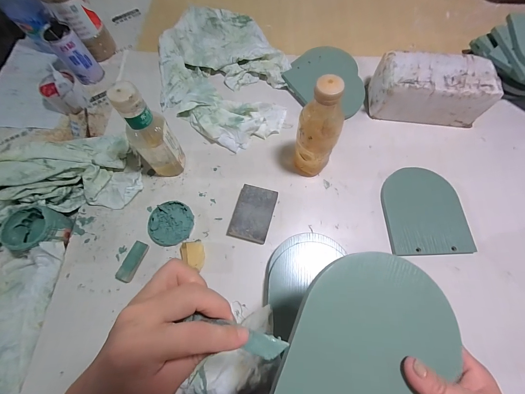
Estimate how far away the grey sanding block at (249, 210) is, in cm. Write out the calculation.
Endpoints: (261, 187), (245, 240)
Actual size ≈ 10.3 cm
Size in the image = √((261 - 245)² + (240 - 187)²) = 55 px
Focal length ≈ 250 px
Distance = focal length × actual size / size in the image = 250 × 10.3 / 55 = 46.8 cm
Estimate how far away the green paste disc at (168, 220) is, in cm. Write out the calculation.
Endpoints: (147, 223), (194, 223)
Actual size ≈ 8.7 cm
Size in the image = 194 - 147 = 47 px
Distance = focal length × actual size / size in the image = 250 × 8.7 / 47 = 46.3 cm
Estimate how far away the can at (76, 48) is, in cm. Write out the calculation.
Endpoints: (49, 23), (96, 83)
Actual size ≈ 17.4 cm
Size in the image = √((96 - 49)² + (83 - 23)²) = 76 px
Distance = focal length × actual size / size in the image = 250 × 17.4 / 76 = 57.2 cm
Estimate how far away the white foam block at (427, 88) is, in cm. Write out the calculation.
Endpoints: (368, 84), (503, 93)
Actual size ≈ 28.2 cm
Size in the image = √((503 - 368)² + (93 - 84)²) = 135 px
Distance = focal length × actual size / size in the image = 250 × 28.2 / 135 = 52.2 cm
